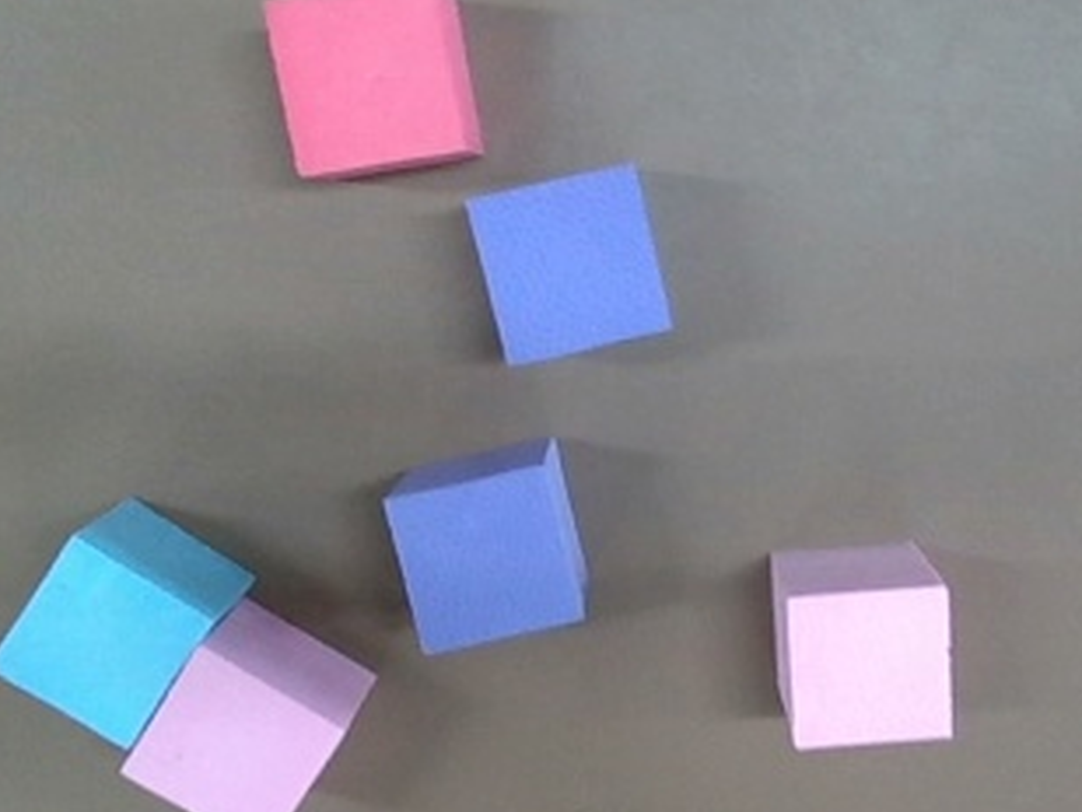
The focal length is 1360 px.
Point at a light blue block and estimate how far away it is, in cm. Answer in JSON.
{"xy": [134, 593], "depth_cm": 49.1}
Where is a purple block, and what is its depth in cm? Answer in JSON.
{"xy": [236, 750], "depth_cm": 50.3}
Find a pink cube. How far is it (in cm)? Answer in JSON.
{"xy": [376, 85], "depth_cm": 46.3}
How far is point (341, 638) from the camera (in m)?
0.559
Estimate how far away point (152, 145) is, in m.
0.519
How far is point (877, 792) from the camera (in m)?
0.582
